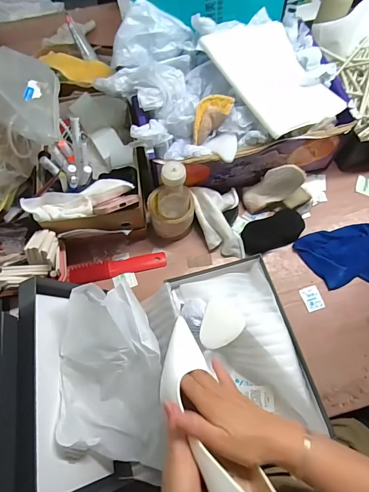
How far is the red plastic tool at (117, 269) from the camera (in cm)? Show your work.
Edge pixels: (67, 276), (167, 260)
True span across the view ≈ 20.3 cm
Span in pixels = √((167 − 67)² + (276 − 260)²) = 101 px
Focal length ≈ 330 px
Depth = focal length × true span ÷ span in pixels = 330 × 20.3 ÷ 101 = 66.3 cm
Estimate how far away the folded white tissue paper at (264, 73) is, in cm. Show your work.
Edge pixels: (233, 27), (312, 124)
True span across the view ≈ 24.0 cm
Span in pixels = √((312 − 233)² + (124 − 27)²) = 125 px
Depth = focal length × true span ÷ span in pixels = 330 × 24.0 ÷ 125 = 63.4 cm
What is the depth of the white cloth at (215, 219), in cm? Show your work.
Edge pixels: (215, 190), (222, 256)
True span across the view ≈ 13.1 cm
Span in pixels = √((222 − 215)² + (256 − 190)²) = 66 px
Depth = focal length × true span ÷ span in pixels = 330 × 13.1 ÷ 66 = 65.5 cm
